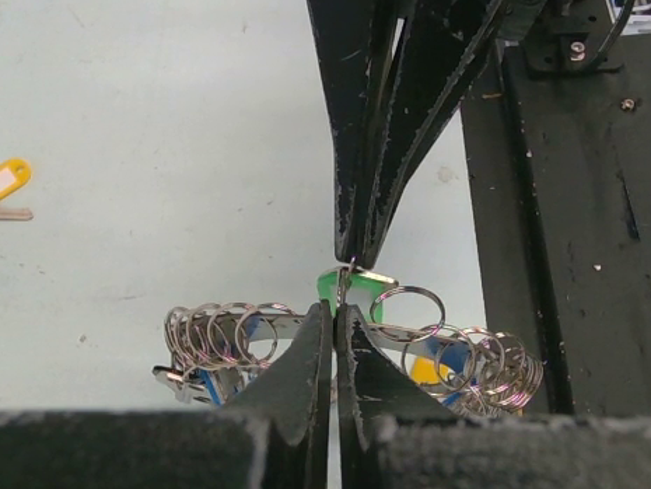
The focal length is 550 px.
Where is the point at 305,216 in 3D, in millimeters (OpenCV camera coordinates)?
(-13, -19, 369)

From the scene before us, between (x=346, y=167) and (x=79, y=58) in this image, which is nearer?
(x=346, y=167)

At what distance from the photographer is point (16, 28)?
18.21 inches

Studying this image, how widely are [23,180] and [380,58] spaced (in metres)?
0.352

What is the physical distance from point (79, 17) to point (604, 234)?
1.457 ft

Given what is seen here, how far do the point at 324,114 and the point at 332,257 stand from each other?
11.5 centimetres

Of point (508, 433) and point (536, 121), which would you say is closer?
point (508, 433)

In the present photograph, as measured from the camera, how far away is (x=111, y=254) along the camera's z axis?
366mm

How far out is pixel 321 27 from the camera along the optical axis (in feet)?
0.407

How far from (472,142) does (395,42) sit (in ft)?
0.945

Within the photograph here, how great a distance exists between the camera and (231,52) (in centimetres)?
43.6

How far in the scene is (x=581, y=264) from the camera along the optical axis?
13.40 inches

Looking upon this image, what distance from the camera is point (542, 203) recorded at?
1.184ft

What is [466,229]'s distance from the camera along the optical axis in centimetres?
36.3

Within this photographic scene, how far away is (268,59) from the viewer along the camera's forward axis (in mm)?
431

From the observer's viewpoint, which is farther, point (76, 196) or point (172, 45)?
point (172, 45)

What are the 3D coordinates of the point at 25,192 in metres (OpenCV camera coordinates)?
(-0.212, -0.037, 0.391)

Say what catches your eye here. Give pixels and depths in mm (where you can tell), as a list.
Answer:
- rail (588,259): 341 mm
- rings (210,331)
- green key (342,287)
